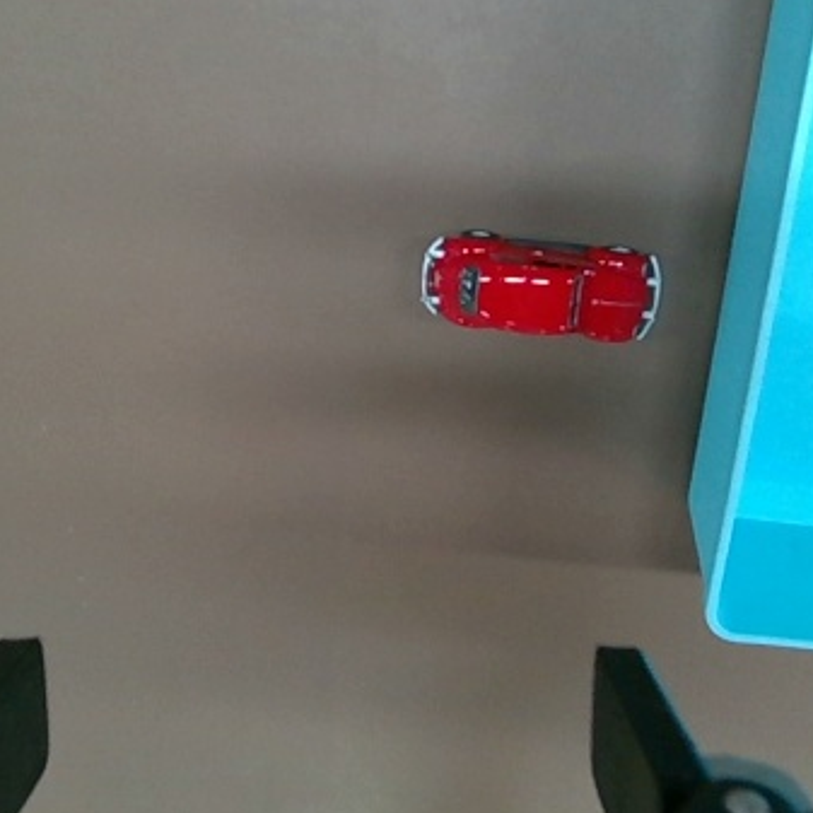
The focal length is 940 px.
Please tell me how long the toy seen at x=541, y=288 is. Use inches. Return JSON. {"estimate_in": 4.3}
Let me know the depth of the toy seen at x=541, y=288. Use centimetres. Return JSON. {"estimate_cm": 43.1}
